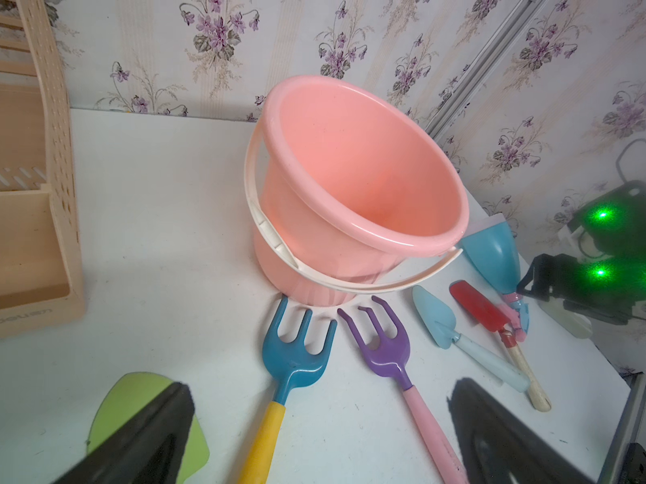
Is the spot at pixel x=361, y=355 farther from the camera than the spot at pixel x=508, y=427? Yes.
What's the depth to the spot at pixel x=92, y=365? 9.2 inches.
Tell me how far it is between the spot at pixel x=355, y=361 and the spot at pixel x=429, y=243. 7.4 inches.
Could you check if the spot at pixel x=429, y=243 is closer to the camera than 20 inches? Yes.
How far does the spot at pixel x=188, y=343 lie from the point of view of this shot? 10.7 inches.
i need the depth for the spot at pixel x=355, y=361 13.1 inches.
